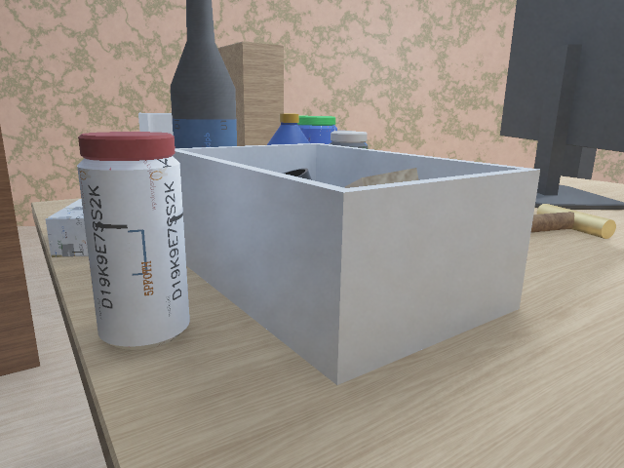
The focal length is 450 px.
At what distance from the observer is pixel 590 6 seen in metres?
0.773

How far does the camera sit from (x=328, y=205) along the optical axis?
0.257 m

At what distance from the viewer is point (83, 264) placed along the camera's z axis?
0.479 metres

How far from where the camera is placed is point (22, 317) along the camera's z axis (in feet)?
5.767

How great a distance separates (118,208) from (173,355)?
0.347 feet

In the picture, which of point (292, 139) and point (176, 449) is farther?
point (292, 139)

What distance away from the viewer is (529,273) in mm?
473

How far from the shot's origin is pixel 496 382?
11.09 inches

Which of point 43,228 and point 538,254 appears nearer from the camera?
point 538,254

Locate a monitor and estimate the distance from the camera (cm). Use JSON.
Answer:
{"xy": [569, 91], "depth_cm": 81.3}

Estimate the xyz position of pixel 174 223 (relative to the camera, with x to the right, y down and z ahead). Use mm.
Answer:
(-93, -7, 304)

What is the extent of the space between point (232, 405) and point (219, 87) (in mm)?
371

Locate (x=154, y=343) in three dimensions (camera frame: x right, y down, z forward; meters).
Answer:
(-0.109, 0.076, 0.310)

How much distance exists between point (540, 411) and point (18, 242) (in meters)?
1.895

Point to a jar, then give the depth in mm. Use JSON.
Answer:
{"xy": [135, 236], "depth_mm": 287}

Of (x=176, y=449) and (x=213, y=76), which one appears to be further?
(x=213, y=76)

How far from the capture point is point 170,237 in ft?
0.992

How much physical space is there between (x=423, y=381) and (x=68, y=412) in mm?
1661

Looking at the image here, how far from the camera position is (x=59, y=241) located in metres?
0.496
